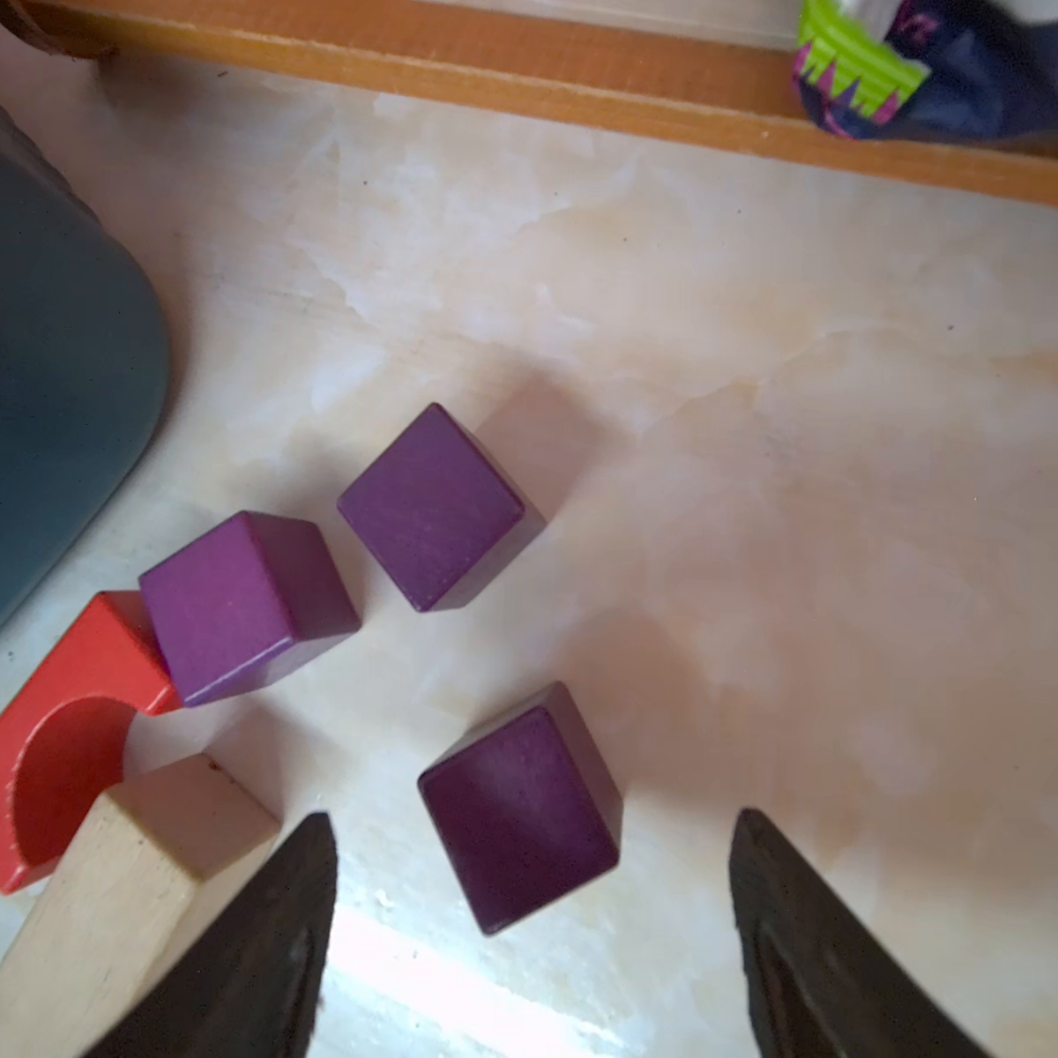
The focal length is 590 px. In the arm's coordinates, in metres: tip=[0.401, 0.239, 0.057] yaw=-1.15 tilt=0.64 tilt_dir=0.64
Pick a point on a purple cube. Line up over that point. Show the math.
Purple cube: at (519, 791)
Spot straight below the gripper: (541, 821)
Gap right in the picture ~ -0.004 m
Gap up in the picture ~ 0.005 m
Picture right, in the arm's axes = (cos(yaw), sin(yaw)) = (cos(-1.15), sin(-1.15)) = (0.408, -0.913)
Picture up, in the arm's axes = (-sin(yaw), cos(yaw)) = (0.913, 0.408)
Move = gap right * picture right + gap up * picture up = -0.004 * (0.408, -0.913) + 0.005 * (0.913, 0.408) = (0.003, 0.006) m
New position = tip + move = (0.401, 0.239) + (0.003, 0.006) = (0.404, 0.245) m
Distance to move = sqrt(0.003**2 + 0.006**2) = 0.007 m
Lined up already (within 0.02 m)? 0.007 < 0.02, so yes
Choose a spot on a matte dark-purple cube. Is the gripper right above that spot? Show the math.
Matte dark-purple cube: at (249, 607)
Spot straight below the gripper: (541, 821)
Gap right in the picture ~ -0.061 m
Gap up in the picture ~ 0.036 m
Picture right, in the arm's axes = (cos(yaw), sin(yaw)) = (cos(-1.15), sin(-1.15)) = (0.408, -0.913)
Picture up, in the arm's axes = (-sin(yaw), cos(yaw)) = (0.913, 0.408)
Move = gap right * picture right + gap up * picture up = -0.061 * (0.408, -0.913) + 0.036 * (0.913, 0.408) = (0.008, 0.070) m
New position = tip + move = (0.401, 0.239) + (0.008, 0.070) = (0.409, 0.309) m
Distance to move = sqrt(0.008**2 + 0.070**2) = 0.070 m
Lined up (within 0.02 m)? 0.070 >= 0.02, so no
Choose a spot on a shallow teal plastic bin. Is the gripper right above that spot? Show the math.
Shallow teal plastic bin: at (8, 424)
Spot straight below the gripper: (541, 821)
Gap right in the picture ~ -0.102 m
Gap up in the picture ~ 0.068 m
Picture right, in the arm's axes = (cos(yaw), sin(yaw)) = (cos(-1.15), sin(-1.15)) = (0.408, -0.913)
Picture up, in the arm's axes = (-sin(yaw), cos(yaw)) = (0.913, 0.408)
Move = gap right * picture right + gap up * picture up = -0.102 * (0.408, -0.913) + 0.068 * (0.913, 0.408) = (0.020, 0.121) m
New position = tip + move = (0.401, 0.239) + (0.020, 0.121) = (0.421, 0.360) m
Distance to move = sqrt(0.020**2 + 0.121**2) = 0.123 m
Lined up (within 0.02 m)? 0.123 >= 0.02, so no
